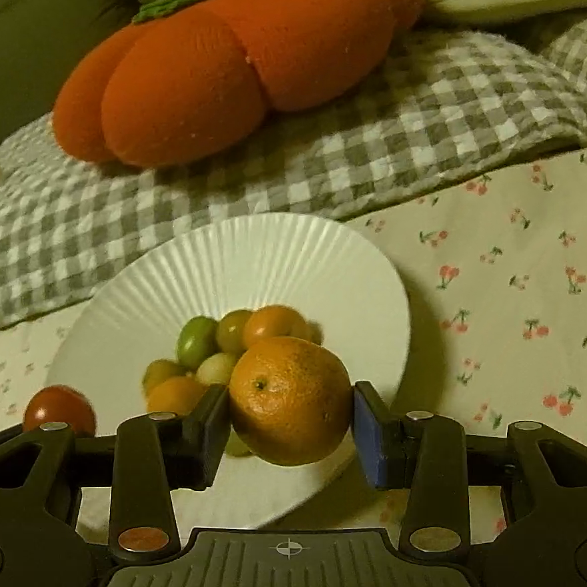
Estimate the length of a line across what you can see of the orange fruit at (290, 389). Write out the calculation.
Physical size: about 3.6 cm
Edges: (287, 336), (295, 465)
Apparent size = sqrt((295 - 287)^2 + (465 - 336)^2) = 129 px
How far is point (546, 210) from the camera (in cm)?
27.5
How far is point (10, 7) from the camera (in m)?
0.766
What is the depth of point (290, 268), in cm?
29.4
